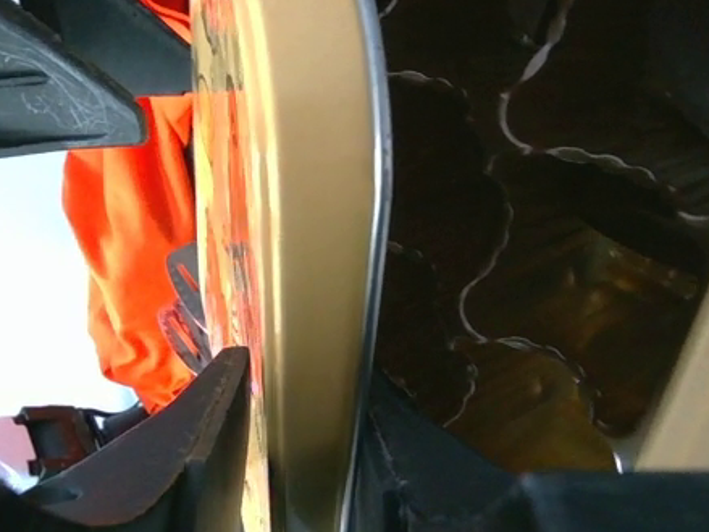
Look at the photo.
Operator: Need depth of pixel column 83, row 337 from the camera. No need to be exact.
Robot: 88 centimeters.
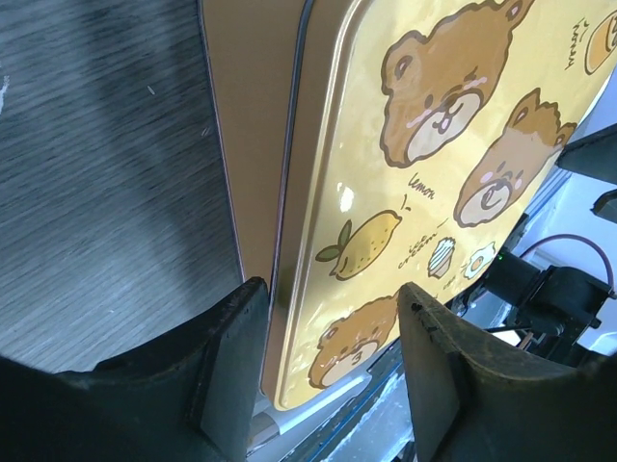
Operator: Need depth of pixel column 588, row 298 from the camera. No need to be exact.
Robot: 48 centimeters.
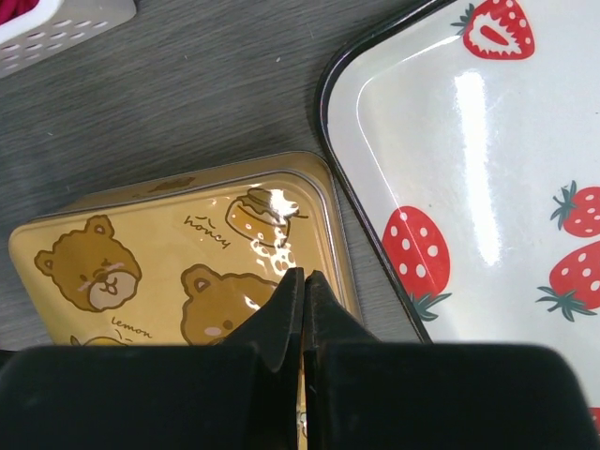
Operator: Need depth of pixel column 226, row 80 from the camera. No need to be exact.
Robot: 24 centimeters.
